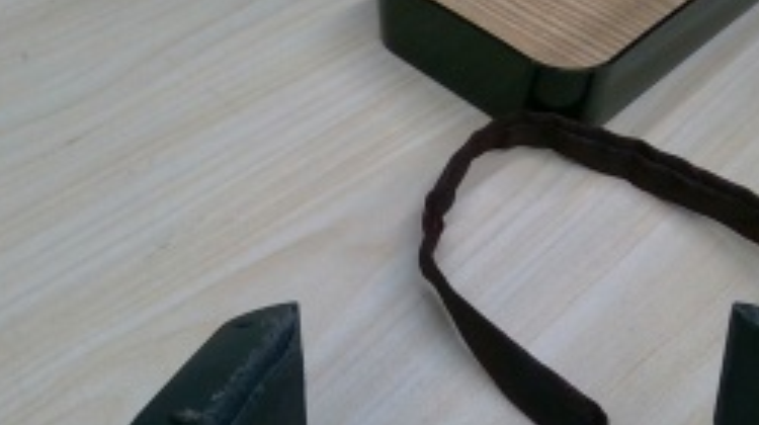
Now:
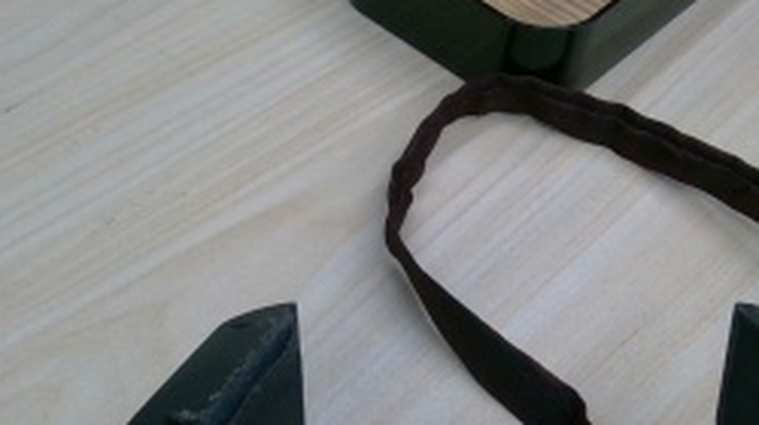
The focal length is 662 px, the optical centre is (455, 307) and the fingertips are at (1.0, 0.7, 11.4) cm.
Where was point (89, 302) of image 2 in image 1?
[147, 319]
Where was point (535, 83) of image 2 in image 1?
[557, 119]
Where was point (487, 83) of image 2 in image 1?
[512, 119]
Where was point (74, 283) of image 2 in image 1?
[133, 302]
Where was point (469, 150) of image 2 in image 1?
[495, 181]
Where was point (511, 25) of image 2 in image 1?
[536, 67]
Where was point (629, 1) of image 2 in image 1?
[646, 43]
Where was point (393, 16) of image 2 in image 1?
[423, 57]
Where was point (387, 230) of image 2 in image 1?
[420, 254]
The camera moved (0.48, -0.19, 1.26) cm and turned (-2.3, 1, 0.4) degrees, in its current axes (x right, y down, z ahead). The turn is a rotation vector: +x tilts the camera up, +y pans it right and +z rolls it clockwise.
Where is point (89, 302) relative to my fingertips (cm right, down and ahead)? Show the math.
Match in image 1: (147, 319)
Lens distortion: small
With the camera's turn undone = (147, 319) rotated by (2.3, -1, -0.4) degrees = (133, 295)
Parallax in x = 133 - 89 = 44 px
Pixels from centre = 133 - 455 = -322 px
Depth = (focal length · move right - pixels from centre · move ahead) / parallax = (662 · 0.48 - (-322) · 1.26) / 44 = (317.76 - (-405.72)) / 44 = 723.48 / 44 = 16.4 cm
Right of the camera = (x - centre x) · depth / focal length = (89 - 455) · 16.4 / 662 = -9.1 cm
Down from the camera = (y - centre y) · depth / focal length = (302 - 307) · 16.4 / 662 = -0.1 cm
From the fingertips = (right, down, depth) - fingertips = (-9.1, -0.1, 16.4) - (1.0, 0.7, 11.4) = (-10.1, -0.8, 5.0) cm
Between the fingers? no
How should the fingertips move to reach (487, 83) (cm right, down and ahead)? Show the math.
Match in image 1: (512, 119)
Lens distortion: small
With the camera's turn undone = (512, 119) rotated by (2.3, -1, -0.4) degrees = (500, 90)
Parallax in x = 500 - 487 = 13 px
Pixels from centre = 500 - 455 = 45 px
Depth = (focal length · move right - pixels from centre · move ahead) / parallax = (662 · 0.48 - 45 · 1.26) / 13 = (317.76 - 56.7) / 13 = 261.06 / 13 = 20.1 cm
Right of the camera = (x - centre x) · depth / focal length = (487 - 455) · 20.1 / 662 = 1.0 cm
Down from the camera = (y - centre y) · depth / focal length = (83 - 307) · 20.1 / 662 = -6.8 cm
From the fingertips = (right, down, depth) - fingertips = (1.0, -6.8, 20.1) - (1.0, 0.7, 11.4) = (0.0, -7.5, 8.7) cm
Between the fingers? no
